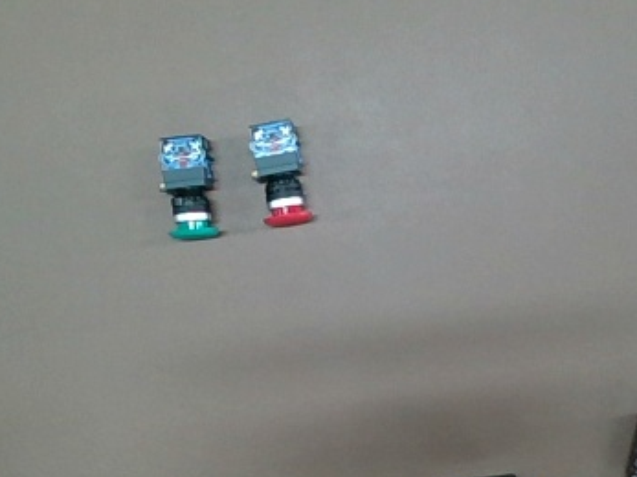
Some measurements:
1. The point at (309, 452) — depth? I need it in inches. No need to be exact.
Maybe 23 in.
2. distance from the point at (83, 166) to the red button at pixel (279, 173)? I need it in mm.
That's roughly 165 mm.
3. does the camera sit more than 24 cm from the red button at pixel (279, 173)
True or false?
True.
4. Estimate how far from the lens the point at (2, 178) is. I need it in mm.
About 604 mm from the camera.
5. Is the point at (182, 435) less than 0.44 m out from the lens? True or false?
False.
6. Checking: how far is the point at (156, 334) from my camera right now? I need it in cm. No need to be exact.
60 cm or so.
